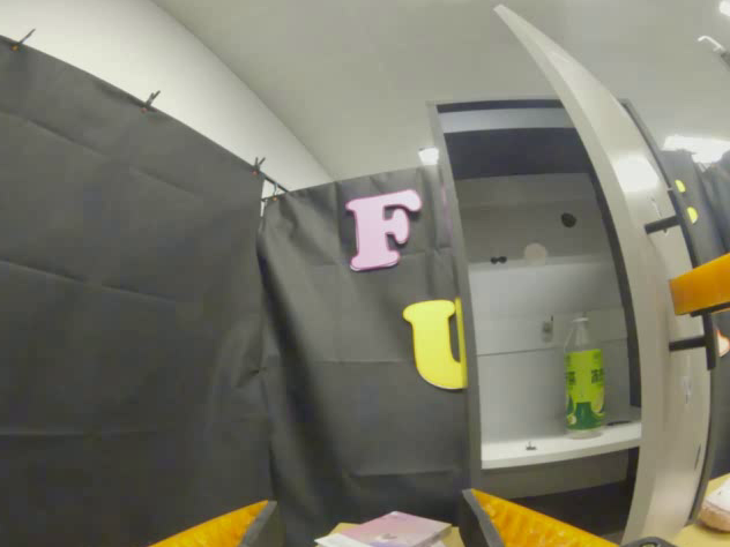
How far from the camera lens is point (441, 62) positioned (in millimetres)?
2203

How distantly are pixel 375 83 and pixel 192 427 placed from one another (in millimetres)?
2713

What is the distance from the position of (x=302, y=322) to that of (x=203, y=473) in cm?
65.5

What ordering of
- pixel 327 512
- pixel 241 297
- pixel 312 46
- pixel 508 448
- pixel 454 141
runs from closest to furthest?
pixel 508 448 < pixel 454 141 < pixel 327 512 < pixel 241 297 < pixel 312 46

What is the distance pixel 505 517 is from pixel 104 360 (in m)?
0.896

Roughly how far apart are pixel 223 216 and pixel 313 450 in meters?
0.977

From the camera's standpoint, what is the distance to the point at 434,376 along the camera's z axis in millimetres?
1052

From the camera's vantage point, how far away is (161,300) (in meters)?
0.907

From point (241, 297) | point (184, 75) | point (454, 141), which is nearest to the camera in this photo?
point (454, 141)

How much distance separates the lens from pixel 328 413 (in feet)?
3.516

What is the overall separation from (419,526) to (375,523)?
0.347 ft

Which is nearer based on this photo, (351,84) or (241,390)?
(241,390)

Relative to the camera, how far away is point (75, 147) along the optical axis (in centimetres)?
70.3

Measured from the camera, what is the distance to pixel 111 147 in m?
0.827

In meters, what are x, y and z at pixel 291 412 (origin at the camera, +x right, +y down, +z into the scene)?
(-0.239, 0.511, 1.102)

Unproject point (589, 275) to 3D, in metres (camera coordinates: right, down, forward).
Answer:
(0.511, -0.006, 0.729)

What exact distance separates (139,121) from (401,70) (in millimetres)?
2022

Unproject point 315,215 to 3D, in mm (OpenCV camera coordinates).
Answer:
(-198, -271, 1474)

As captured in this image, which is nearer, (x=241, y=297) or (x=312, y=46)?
(x=241, y=297)

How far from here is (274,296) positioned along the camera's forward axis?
51.70 inches

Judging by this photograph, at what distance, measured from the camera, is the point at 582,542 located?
0.071 meters

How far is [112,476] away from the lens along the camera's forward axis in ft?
1.895

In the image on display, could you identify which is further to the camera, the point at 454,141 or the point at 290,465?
the point at 290,465
